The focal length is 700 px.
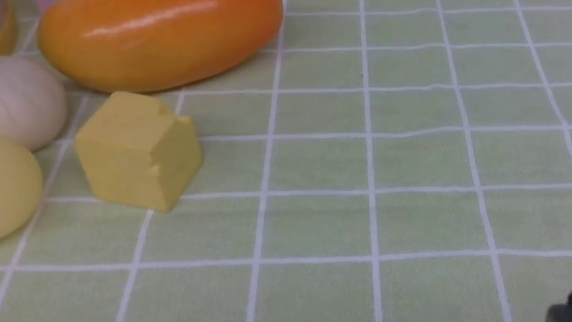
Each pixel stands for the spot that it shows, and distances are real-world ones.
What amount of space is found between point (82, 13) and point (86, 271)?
135 millimetres

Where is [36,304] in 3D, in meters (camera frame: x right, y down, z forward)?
(-0.095, 0.055, 0.282)

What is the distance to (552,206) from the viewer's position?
0.29m

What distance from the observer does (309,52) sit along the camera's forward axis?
0.40 metres

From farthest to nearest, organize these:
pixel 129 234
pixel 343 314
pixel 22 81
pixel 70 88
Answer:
pixel 70 88 → pixel 22 81 → pixel 129 234 → pixel 343 314

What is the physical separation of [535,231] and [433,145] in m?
0.07

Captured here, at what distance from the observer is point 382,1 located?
17.33 inches

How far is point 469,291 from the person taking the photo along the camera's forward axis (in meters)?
0.27

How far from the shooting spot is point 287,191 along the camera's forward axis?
1.041 feet

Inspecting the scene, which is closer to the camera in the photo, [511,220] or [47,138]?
[511,220]

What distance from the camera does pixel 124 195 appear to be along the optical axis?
31.5 cm

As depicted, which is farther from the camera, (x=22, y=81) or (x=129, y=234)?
(x=22, y=81)

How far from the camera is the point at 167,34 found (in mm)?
358

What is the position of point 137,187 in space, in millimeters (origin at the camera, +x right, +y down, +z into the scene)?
(-62, 11, 308)

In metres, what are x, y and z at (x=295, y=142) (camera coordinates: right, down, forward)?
(0.005, -0.009, 0.343)

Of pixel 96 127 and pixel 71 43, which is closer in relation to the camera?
pixel 96 127

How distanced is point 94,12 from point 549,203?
234 millimetres

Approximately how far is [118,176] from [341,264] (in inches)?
4.02

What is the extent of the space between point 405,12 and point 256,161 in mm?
157

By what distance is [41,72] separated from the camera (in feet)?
1.16

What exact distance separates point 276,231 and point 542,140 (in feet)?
0.45

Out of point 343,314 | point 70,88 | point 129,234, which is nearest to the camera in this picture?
point 343,314

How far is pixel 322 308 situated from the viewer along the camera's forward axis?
267 millimetres
